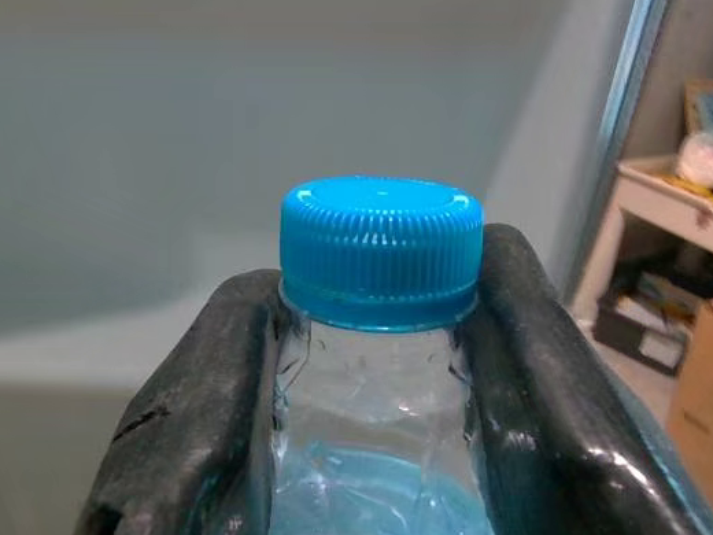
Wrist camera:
**Question:** Distance of the point at (494, 324) from the lens (mm)? Number only.
**Answer:** 71

**Question:** what is distance between the point at (318, 222) and the blue cap at (381, 250)
I need it in mm. Number only.
**Answer:** 9

**Question:** distance the point at (536, 406) and the point at (403, 325)
I need it in mm. Number only.
**Answer:** 19

**Question:** What's the range from the camera to the blue cap at (381, 250) (mm)? Number only.
**Answer:** 70

